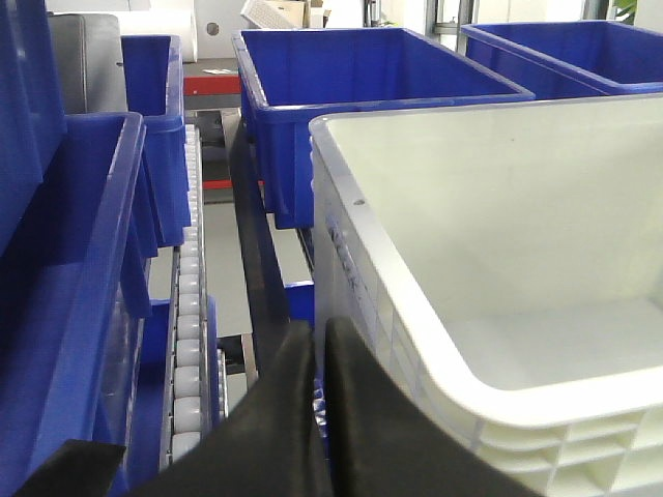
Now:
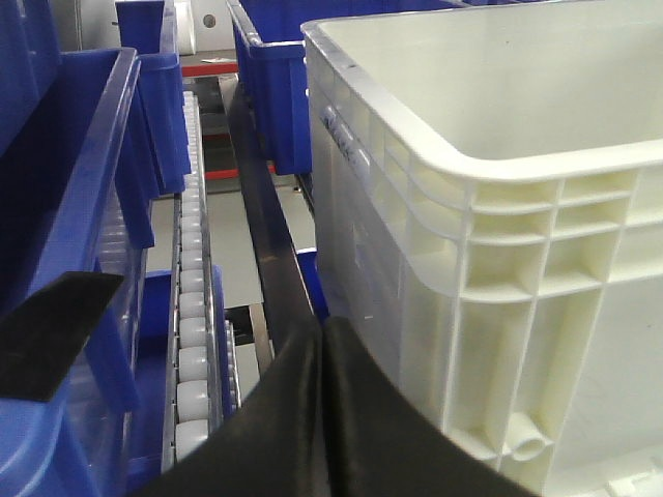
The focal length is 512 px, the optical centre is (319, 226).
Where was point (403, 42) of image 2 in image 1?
[411, 140]
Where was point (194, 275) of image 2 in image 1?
[188, 344]
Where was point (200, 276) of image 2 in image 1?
[195, 345]
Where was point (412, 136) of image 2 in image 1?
[423, 340]
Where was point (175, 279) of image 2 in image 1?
[169, 347]
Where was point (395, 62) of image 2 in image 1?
[401, 158]
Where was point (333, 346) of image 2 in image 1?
on the gripper
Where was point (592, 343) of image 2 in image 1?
out of view
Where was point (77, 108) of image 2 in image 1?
[78, 164]
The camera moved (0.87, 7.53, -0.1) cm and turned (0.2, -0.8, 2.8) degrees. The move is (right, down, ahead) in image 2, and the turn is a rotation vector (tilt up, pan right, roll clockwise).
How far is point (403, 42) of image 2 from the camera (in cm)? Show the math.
Match in image 1: (411, 140)
Lens distortion: small
With the camera's turn undone = (411, 140) rotated by (-0.2, 0.8, -2.8) degrees = (414, 137)
Disparity in y = 137 − 42 = 95 px
Pixels from centre = 137 − 226 = -89 px
Depth = (focal length × move down − pixels from centre × move ahead) / disparity = (512 × 7.53 − (-89) × (-0.1)) / 95 = (3855.36 − 8.9) / 95 = 3846.46 / 95 = 40.5 cm
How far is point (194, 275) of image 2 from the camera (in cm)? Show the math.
Match in image 1: (188, 344)
Lens distortion: small
With the camera's turn undone = (188, 344) rotated by (-0.2, 0.8, -2.8) degrees = (201, 352)
Disparity in y = 352 − 275 = 77 px
Pixels from centre = 352 − 226 = 126 px
Depth = (focal length × move down − pixels from centre × move ahead) / disparity = (512 × 7.53 − 126 × (-0.1)) / 77 = (3855.36 − (-12.6)) / 77 = 3867.96 / 77 = 50.2 cm
